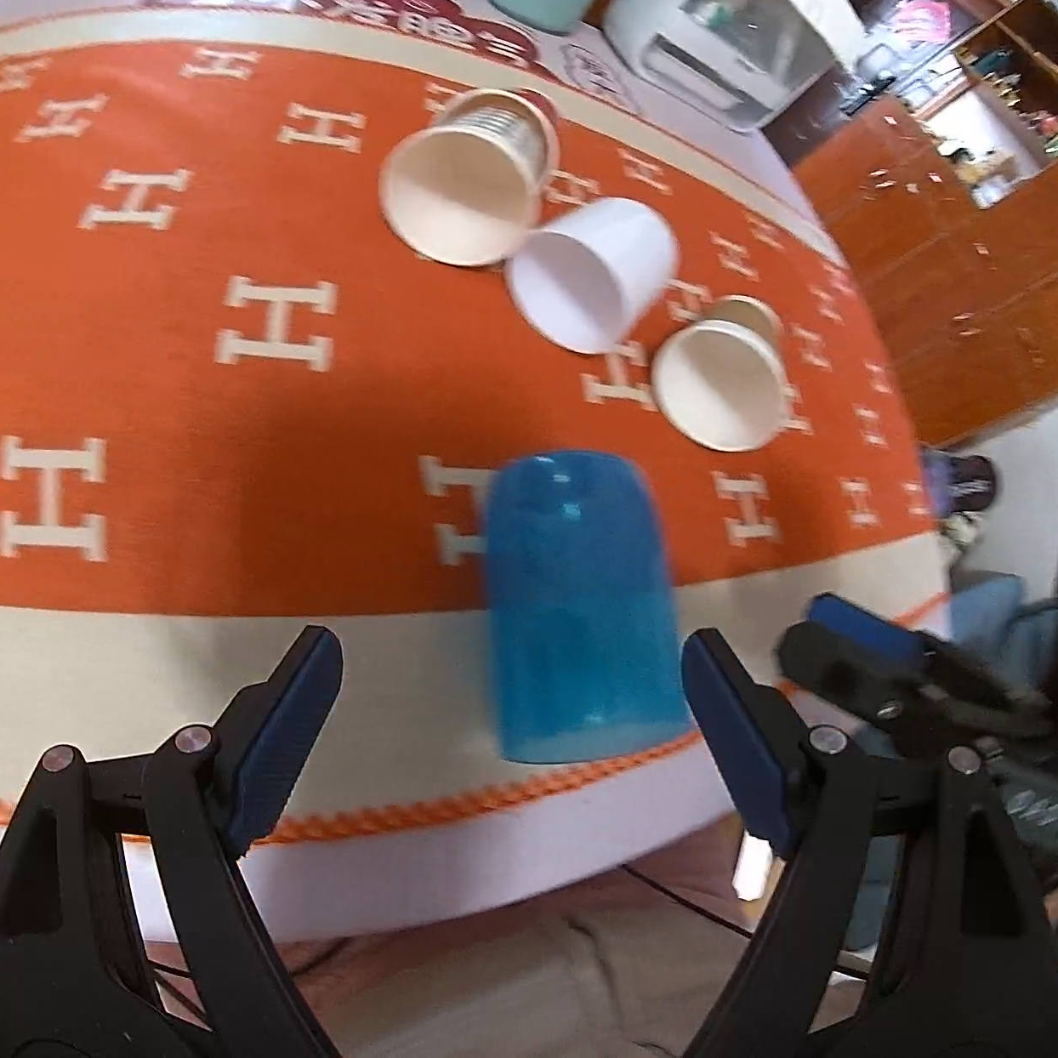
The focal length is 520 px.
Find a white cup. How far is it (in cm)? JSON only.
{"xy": [586, 276], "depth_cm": 22.4}
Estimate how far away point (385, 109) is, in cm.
26.3
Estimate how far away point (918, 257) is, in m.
1.358
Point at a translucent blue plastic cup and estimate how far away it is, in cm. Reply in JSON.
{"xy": [581, 595], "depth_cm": 16.0}
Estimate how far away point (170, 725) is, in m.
0.130
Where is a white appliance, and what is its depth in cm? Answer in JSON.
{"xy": [728, 61], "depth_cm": 44.0}
